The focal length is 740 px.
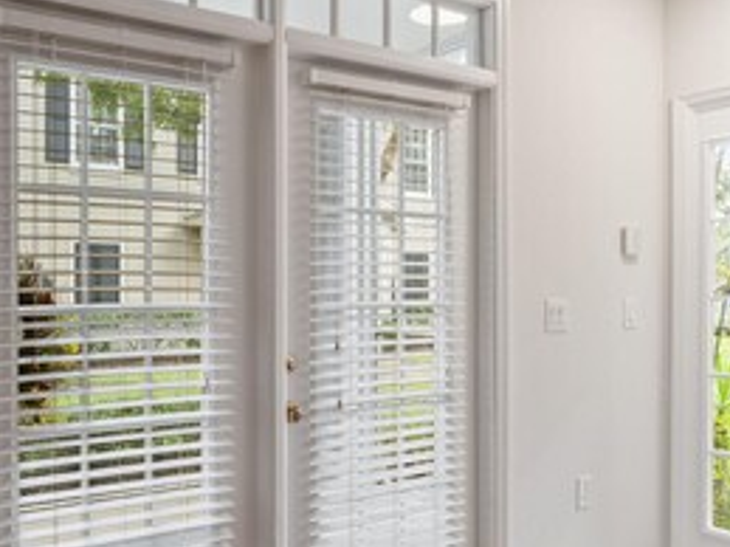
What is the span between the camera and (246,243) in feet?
6.98

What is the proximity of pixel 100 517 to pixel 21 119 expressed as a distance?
1.03 m

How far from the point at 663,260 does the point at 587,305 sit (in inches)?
20.1

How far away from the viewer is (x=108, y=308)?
73.2 inches

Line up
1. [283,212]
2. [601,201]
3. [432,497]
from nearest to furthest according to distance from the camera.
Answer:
[283,212] → [432,497] → [601,201]

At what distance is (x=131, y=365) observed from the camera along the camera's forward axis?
190cm

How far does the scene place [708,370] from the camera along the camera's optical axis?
3200 mm

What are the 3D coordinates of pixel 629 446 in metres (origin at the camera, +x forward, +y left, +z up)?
(3.17, -1.04, -0.70)

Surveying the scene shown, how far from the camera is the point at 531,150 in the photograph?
2828 mm

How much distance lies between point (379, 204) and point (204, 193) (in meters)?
0.63

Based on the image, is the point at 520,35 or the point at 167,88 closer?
the point at 167,88

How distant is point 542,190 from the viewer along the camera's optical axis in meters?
2.87

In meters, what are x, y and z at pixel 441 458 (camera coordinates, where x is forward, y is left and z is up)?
(2.59, -0.24, -0.63)

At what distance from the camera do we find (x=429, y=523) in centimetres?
255

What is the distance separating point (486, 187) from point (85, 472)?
165 centimetres

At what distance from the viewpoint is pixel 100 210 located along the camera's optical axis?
185cm

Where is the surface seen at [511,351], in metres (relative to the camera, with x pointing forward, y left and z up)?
(2.75, -0.50, -0.28)

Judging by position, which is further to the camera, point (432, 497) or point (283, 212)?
point (432, 497)

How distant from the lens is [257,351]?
213 centimetres

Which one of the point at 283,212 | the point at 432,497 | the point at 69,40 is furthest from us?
the point at 432,497

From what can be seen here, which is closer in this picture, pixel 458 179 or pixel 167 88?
pixel 167 88

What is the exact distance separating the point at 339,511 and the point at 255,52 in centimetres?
142

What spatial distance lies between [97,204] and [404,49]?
3.93ft
